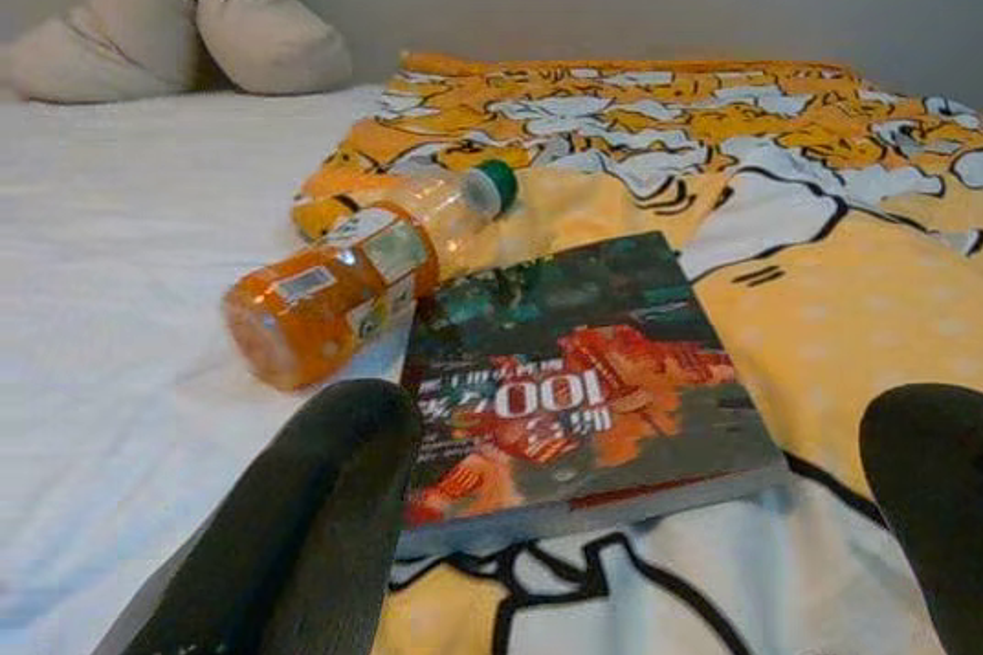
Measured horizontally, which is nearer the right border of the photo: the book or the orange bottle at (299, 312)? Answer: the book
If the orange bottle at (299, 312) drifted to the right in the image and the book didn't move, would the two get closer horizontally? Answer: yes
